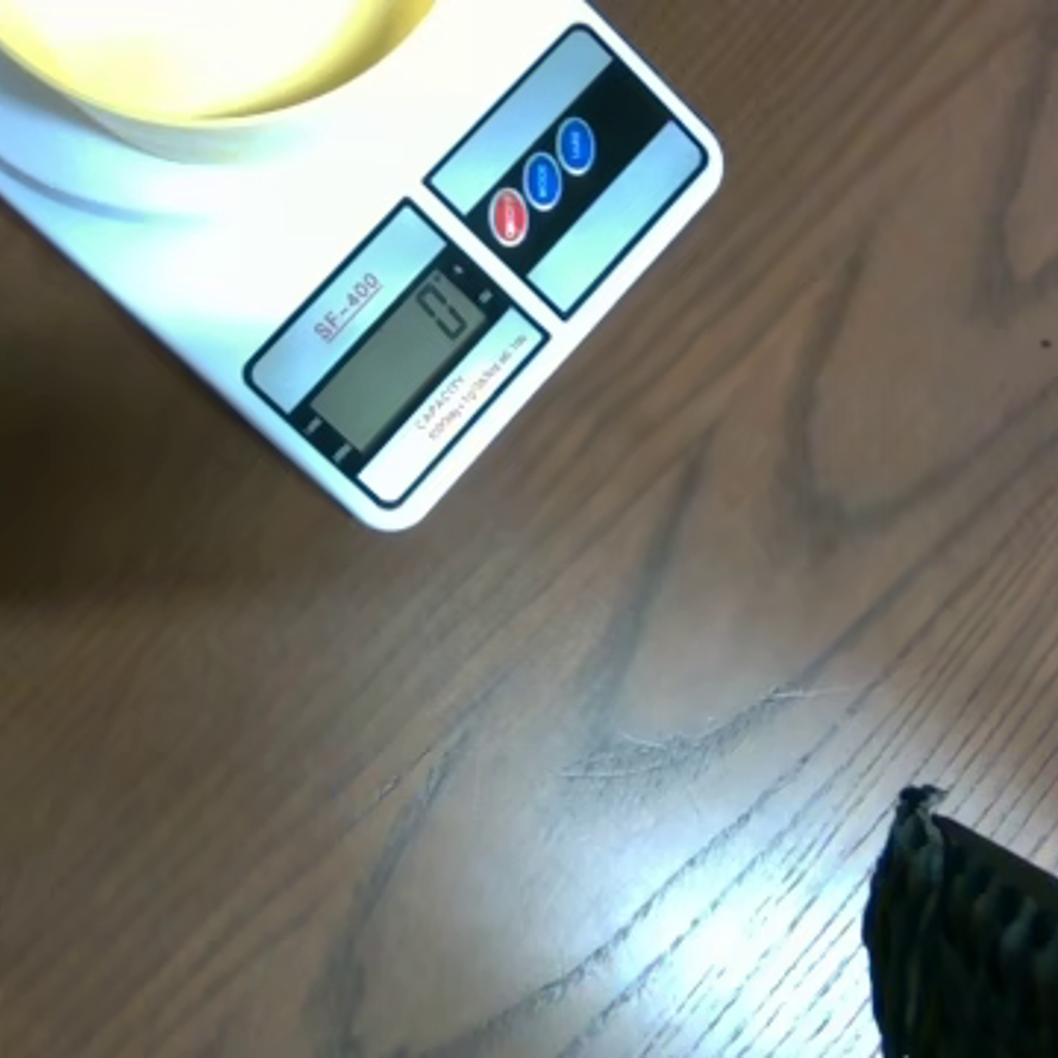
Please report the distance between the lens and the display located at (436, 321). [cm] 26.3 centimeters
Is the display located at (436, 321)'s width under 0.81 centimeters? nope
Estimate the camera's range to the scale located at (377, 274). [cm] 26.0 centimeters
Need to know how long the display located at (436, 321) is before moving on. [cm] 5.1 centimeters
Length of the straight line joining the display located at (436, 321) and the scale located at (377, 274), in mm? 20 millimeters
